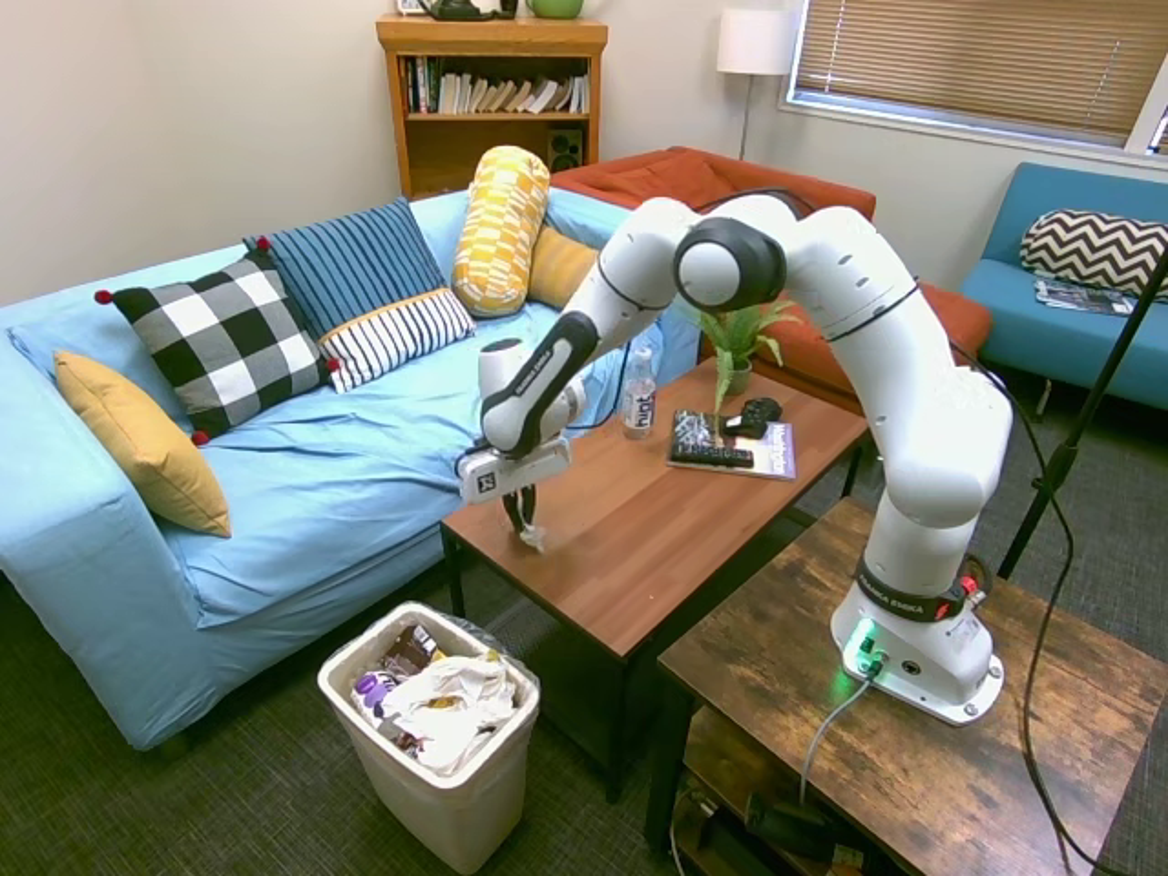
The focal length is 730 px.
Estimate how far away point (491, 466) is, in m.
1.17
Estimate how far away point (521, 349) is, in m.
1.10
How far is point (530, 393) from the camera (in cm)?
98.2
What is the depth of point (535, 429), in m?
1.01
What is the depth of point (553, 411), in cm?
104.4
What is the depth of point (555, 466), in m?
1.25
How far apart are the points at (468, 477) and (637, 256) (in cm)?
47.0
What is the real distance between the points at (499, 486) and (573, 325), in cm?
37.3
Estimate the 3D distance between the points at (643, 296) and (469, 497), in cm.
46.1
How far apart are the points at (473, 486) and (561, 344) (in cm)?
33.6
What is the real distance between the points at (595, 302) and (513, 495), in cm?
42.8
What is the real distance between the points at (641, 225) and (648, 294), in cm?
8.3
